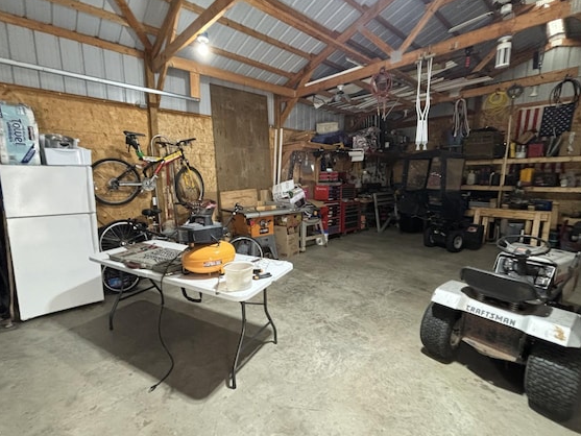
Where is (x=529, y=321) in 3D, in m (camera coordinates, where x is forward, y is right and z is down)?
(1.59, 1.35, 0.59)

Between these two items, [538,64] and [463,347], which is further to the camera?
[538,64]

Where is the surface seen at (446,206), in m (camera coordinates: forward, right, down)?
(5.00, 2.81, -0.22)

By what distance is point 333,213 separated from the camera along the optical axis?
5.79m

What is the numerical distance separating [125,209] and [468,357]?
4077 millimetres

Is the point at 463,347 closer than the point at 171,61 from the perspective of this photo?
Yes

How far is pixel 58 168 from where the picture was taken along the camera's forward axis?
8.15 ft

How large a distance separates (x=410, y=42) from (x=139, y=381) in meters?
4.82

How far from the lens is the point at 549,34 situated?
5285 millimetres

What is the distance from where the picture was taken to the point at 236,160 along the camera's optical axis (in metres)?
4.81

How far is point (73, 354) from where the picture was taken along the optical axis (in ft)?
6.63

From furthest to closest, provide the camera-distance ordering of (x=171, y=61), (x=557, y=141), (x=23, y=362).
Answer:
(x=557, y=141)
(x=171, y=61)
(x=23, y=362)

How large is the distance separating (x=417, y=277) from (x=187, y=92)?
4.35 meters

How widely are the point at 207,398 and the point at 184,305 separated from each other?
1.39 meters

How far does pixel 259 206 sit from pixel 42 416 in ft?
10.7

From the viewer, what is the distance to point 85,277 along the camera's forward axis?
2712 mm

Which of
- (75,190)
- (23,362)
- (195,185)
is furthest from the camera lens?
(195,185)

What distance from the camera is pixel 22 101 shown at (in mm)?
2753

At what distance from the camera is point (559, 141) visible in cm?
534

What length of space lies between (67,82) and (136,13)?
1.17 meters

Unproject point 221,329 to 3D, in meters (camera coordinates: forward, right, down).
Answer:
(2.43, -0.64, 1.02)

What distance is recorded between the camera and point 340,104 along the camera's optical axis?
632 cm

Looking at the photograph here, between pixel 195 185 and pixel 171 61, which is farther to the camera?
pixel 195 185
